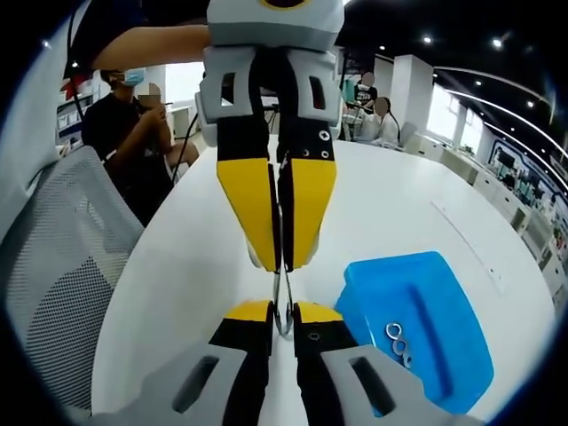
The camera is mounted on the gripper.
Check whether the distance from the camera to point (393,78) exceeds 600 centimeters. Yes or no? no
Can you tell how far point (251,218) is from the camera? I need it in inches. 2.8 inches
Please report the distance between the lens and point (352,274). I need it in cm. 13.5 centimeters
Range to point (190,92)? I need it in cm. 322.8 centimeters
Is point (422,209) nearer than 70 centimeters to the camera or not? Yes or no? yes
